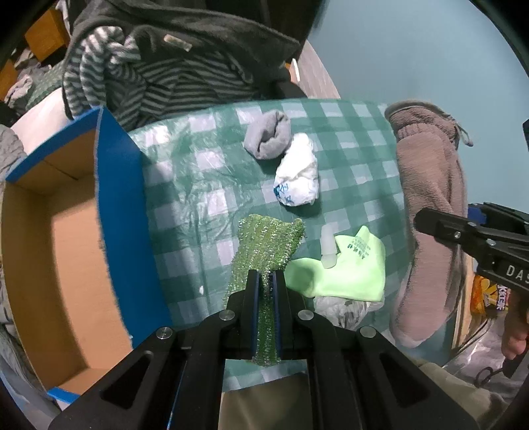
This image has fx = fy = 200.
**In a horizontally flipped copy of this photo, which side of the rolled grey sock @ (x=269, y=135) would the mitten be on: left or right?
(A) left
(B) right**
(A) left

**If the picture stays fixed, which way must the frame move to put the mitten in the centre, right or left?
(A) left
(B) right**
(B) right

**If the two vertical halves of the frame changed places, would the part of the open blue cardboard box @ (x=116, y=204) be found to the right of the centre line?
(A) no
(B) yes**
(B) yes

